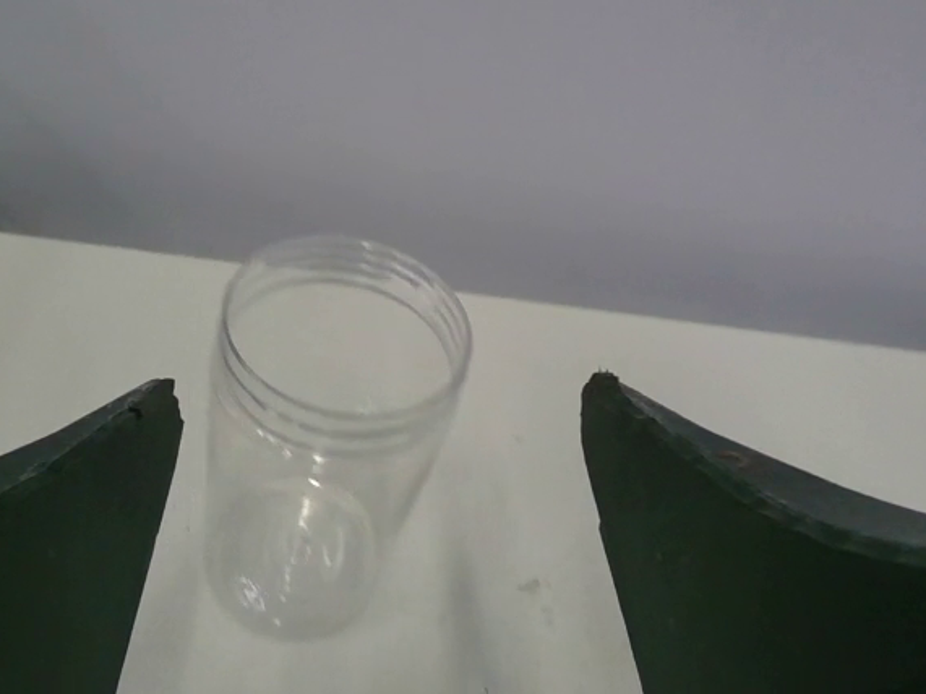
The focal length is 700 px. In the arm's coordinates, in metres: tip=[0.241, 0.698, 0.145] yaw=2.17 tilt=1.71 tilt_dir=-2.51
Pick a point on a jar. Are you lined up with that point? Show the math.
Jar: at (342, 329)
Where the gripper would land if lowered straight down: (308, 640)
Error right in the image ≈ 0.004 m
Error up in the image ≈ 0.148 m
Image right, in the arm's axes = (cos(yaw), sin(yaw)) = (cos(2.17), sin(2.17)) = (-0.564, 0.826)
Image up, in the arm's axes = (-sin(yaw), cos(yaw)) = (-0.826, -0.564)
Move = error right × image right + error up × image up = 0.004 × (-0.564, 0.826) + 0.148 × (-0.826, -0.564) = (-0.125, -0.080) m
New position = tip + move = (0.241, 0.698) + (-0.125, -0.080) = (0.116, 0.618) m
Length of the move = √((-0.125)² + (-0.080)²) = 0.148 m
Lined up (within 0.02 m)? 0.148 ≥ 0.02, so no
